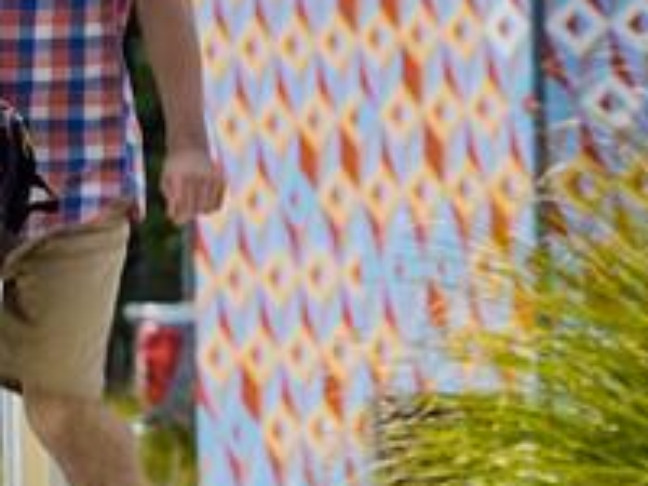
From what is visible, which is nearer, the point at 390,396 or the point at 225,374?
the point at 390,396

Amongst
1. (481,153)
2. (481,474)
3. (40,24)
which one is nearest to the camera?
(481,474)

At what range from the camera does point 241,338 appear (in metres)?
25.0

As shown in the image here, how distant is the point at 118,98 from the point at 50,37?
0.14 m

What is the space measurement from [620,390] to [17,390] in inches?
71.9

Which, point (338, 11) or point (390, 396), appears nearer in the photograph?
point (390, 396)

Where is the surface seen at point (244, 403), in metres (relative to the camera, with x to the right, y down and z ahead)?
(-0.47, 0.96, 24.95)

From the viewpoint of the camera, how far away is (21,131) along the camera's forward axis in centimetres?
614

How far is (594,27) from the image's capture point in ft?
75.8

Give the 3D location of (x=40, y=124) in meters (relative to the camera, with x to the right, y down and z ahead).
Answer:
(-0.43, -0.18, 6.40)

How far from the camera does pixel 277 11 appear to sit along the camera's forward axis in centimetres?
2440

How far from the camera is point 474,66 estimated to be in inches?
915

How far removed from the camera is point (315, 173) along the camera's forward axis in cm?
2439

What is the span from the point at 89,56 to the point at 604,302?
1.54 metres

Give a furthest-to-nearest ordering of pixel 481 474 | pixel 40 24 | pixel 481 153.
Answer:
pixel 481 153 → pixel 40 24 → pixel 481 474

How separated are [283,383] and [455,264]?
63.4ft

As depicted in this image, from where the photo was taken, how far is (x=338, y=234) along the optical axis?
24.4m

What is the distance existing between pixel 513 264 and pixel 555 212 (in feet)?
0.50

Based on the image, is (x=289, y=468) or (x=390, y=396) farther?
(x=289, y=468)

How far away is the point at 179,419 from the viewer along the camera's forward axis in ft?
88.6

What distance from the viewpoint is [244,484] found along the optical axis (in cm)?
2495

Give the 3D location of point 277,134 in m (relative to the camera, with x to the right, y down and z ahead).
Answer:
(-0.28, -0.64, 24.59)

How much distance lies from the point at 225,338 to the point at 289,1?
7.00 feet
